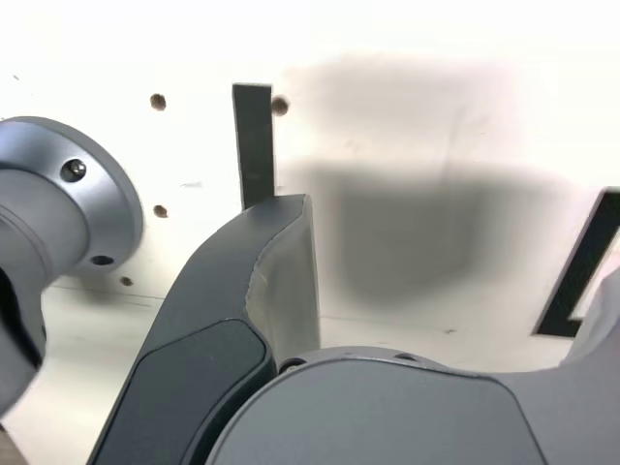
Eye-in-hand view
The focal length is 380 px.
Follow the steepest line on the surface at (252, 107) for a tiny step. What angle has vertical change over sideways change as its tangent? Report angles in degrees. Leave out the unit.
0
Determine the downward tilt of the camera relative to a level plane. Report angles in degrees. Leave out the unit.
58
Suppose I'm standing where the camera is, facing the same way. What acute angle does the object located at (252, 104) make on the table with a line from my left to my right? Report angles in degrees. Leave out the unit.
89
